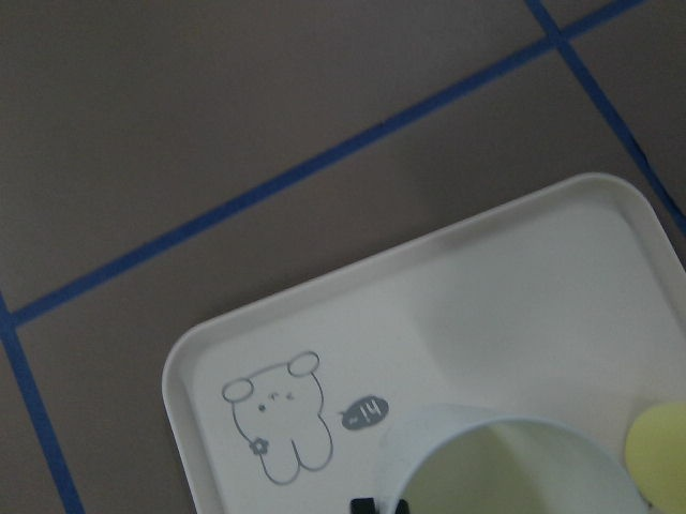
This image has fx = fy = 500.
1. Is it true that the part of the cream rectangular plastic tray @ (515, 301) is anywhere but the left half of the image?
yes
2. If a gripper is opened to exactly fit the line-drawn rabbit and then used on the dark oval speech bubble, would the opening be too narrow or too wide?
too wide
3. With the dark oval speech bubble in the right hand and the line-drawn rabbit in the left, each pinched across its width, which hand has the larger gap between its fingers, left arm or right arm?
left arm
